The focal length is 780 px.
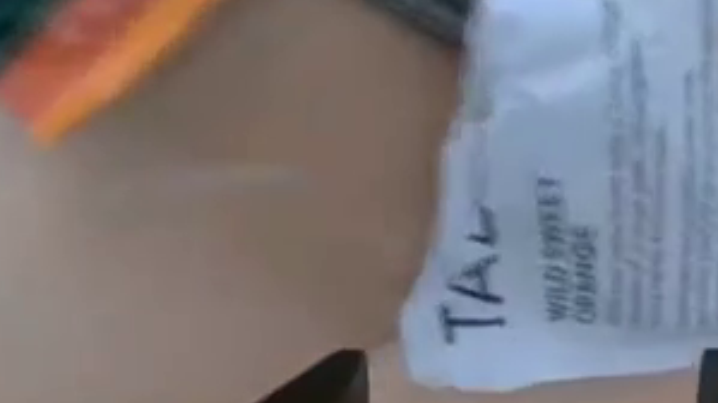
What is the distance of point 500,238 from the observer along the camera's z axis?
10.6cm

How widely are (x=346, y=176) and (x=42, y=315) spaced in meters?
0.049

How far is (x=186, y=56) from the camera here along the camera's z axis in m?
0.104

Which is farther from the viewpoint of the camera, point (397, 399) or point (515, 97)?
point (397, 399)

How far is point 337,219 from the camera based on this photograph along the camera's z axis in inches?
4.43

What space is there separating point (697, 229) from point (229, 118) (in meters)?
0.066

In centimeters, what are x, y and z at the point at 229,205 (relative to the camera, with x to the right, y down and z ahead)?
(-1.8, 0.1, 11.2)

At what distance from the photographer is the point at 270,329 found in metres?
0.119

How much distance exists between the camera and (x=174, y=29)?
0.101 m

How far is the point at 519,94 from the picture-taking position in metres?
0.097

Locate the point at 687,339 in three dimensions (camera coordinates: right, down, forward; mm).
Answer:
(50, 21, 112)

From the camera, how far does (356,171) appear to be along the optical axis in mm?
110

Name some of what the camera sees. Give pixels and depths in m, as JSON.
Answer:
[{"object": "white-and-orange packet", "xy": [690, 140], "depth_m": 0.099}]

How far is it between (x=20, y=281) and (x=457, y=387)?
2.57 inches

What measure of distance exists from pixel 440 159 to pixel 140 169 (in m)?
0.041

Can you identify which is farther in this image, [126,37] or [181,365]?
[181,365]

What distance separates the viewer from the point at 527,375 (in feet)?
0.380
